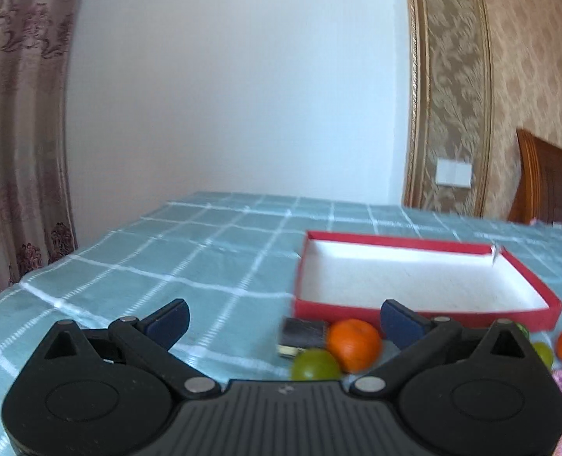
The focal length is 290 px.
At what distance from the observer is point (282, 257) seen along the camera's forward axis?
394 millimetres

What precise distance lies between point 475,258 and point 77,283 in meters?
0.549

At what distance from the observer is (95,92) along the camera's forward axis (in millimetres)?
771

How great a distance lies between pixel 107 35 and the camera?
2.340 ft

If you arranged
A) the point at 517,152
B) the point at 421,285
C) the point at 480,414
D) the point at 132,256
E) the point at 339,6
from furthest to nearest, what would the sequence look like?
the point at 517,152 → the point at 339,6 → the point at 132,256 → the point at 421,285 → the point at 480,414

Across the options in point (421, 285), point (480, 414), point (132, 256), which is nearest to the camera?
point (480, 414)

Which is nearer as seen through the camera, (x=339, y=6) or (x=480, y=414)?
(x=480, y=414)

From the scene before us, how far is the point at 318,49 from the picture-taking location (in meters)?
0.814

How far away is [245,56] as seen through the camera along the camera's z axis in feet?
2.640

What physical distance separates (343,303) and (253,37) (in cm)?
86.7

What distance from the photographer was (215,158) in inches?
35.15

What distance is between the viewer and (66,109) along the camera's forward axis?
76.6 cm

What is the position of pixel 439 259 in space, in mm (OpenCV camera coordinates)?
(230, 45, 376)

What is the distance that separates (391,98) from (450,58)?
28.8 cm

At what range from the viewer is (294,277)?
33.9 cm

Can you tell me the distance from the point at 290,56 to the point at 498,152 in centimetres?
91.2

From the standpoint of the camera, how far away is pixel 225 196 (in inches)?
29.02

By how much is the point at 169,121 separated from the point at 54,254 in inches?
25.80

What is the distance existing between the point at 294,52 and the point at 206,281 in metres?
0.807

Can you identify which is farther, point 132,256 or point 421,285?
point 132,256

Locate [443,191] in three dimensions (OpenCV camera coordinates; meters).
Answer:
(0.570, -0.129, 0.901)

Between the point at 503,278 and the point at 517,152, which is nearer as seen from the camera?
the point at 503,278

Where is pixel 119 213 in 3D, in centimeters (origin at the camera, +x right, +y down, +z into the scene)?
(-56.6, -5.3, 90.7)
